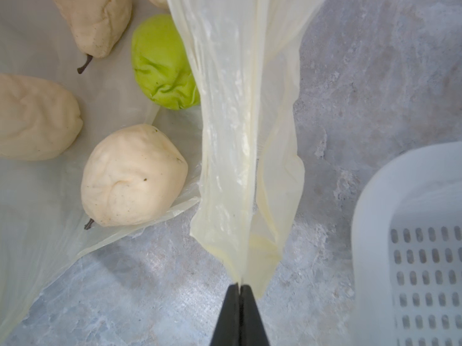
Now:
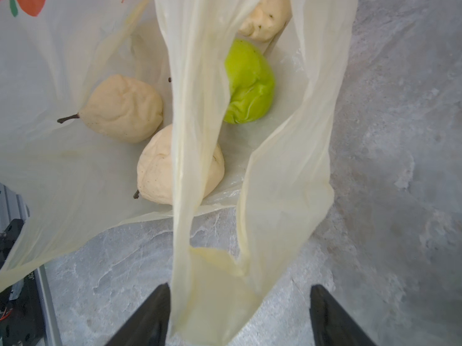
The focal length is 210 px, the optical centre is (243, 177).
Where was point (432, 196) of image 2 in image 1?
[340, 160]
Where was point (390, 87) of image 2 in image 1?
[305, 70]
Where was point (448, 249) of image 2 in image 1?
[351, 197]
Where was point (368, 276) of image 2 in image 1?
[303, 230]
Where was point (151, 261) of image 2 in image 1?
[95, 270]
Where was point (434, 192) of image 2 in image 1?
[340, 157]
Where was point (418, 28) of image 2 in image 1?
[321, 16]
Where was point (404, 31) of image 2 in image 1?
[311, 18]
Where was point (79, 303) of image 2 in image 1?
[4, 343]
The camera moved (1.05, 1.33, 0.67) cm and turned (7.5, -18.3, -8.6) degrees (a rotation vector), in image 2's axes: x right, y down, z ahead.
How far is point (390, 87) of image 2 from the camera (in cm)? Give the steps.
In image 1: (305, 70)
Lens distortion: small, but non-square pixels can throw off triangulation
Depth by eye ≈ 17.5 cm
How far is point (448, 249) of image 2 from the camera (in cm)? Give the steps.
In image 1: (351, 197)
Lens distortion: small, but non-square pixels can throw off triangulation
Depth by eye ≈ 13.8 cm
